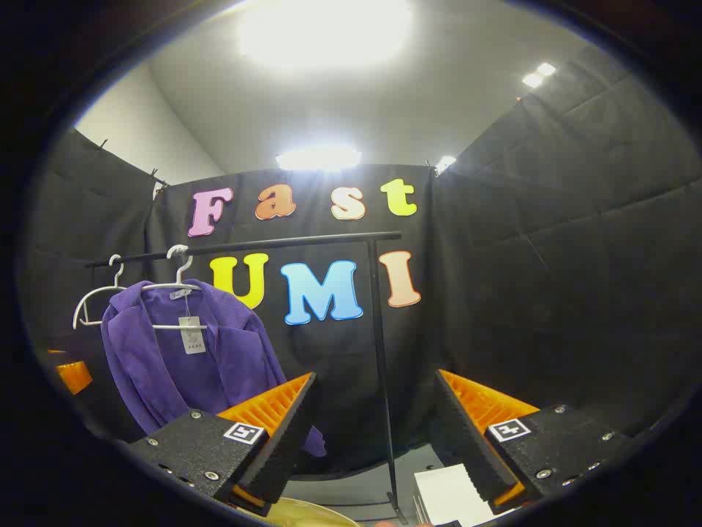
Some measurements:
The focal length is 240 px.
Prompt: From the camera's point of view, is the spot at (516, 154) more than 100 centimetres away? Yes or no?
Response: no

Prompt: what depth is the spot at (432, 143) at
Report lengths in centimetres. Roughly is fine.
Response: 257 centimetres

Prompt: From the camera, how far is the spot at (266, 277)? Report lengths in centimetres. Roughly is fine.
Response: 110 centimetres

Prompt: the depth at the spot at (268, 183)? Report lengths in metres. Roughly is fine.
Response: 1.25 metres

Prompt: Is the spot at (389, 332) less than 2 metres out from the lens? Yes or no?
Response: yes

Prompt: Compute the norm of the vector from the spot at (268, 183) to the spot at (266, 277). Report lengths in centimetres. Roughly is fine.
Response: 63 centimetres

